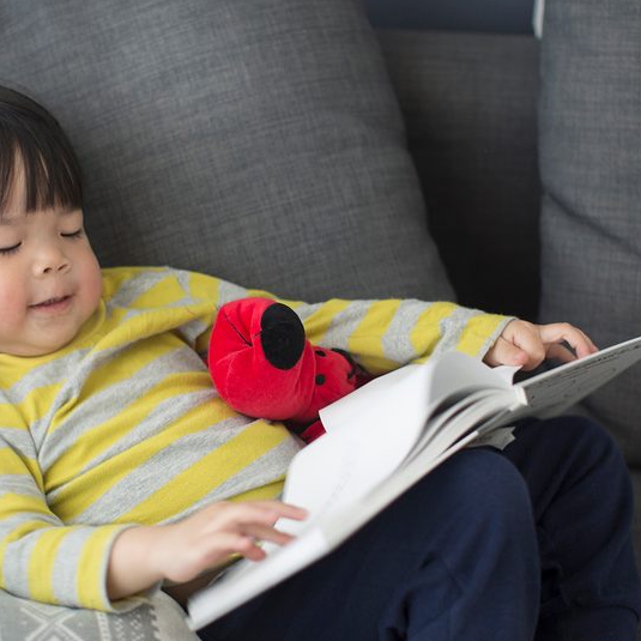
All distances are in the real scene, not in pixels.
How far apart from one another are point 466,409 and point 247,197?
0.52 m

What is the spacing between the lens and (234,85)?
1.31 meters

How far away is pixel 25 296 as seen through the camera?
1074mm

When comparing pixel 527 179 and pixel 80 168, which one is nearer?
pixel 80 168

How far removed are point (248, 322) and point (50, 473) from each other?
249 mm

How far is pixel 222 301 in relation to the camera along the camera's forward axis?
1.24m

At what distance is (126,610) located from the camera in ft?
2.93

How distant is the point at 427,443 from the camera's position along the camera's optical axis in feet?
2.74

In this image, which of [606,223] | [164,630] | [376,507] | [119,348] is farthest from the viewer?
[606,223]

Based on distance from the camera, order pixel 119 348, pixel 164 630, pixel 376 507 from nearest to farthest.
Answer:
pixel 376 507, pixel 164 630, pixel 119 348

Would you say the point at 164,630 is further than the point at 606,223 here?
No

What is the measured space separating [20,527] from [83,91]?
1.91 feet

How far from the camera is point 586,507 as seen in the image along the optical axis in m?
1.16

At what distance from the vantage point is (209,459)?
108cm

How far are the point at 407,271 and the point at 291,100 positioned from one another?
0.84 ft

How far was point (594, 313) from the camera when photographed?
1366 millimetres

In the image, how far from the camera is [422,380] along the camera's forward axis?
0.83 m

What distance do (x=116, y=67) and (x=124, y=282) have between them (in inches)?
10.6

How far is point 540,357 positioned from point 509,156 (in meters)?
0.54

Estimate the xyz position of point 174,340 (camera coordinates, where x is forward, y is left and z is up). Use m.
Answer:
(1.21, 0.17, -0.02)

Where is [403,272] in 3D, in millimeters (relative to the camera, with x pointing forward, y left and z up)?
(1326, -101, 59)

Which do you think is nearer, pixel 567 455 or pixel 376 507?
pixel 376 507

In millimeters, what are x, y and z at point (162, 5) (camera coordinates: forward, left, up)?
(1323, 194, 386)
